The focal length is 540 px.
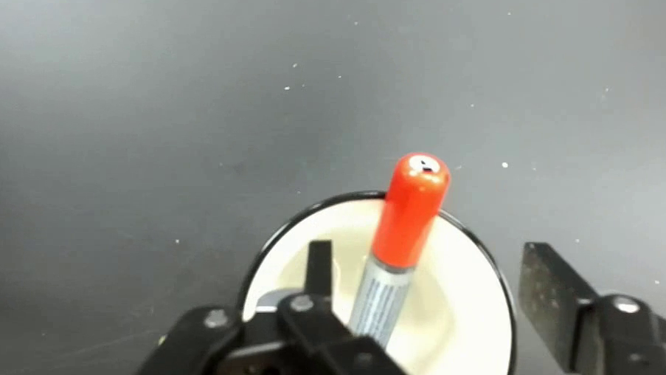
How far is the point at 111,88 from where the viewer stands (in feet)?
0.899

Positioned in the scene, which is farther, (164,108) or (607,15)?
(607,15)

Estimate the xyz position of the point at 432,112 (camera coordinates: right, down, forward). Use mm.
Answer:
(53, -39, 288)

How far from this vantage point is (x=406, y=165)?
0.557ft

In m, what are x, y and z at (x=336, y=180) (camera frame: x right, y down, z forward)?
(0.002, -0.003, 0.276)

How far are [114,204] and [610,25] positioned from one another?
0.284 m

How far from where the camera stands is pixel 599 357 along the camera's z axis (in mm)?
98

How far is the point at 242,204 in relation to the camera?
0.882 ft

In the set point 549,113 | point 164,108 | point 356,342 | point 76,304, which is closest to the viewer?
point 356,342

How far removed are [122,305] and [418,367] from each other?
146 millimetres

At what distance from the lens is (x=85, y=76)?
274 mm

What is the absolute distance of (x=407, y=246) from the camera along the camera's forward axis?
0.177m

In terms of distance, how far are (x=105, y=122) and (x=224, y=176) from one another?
0.064 metres

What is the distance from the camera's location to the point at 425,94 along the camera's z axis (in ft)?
0.951

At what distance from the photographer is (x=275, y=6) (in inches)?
11.48

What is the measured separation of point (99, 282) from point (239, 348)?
17.0 centimetres

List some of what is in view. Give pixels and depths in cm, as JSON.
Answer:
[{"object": "red marker", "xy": [401, 247], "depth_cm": 17.7}]

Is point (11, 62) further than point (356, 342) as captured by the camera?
Yes
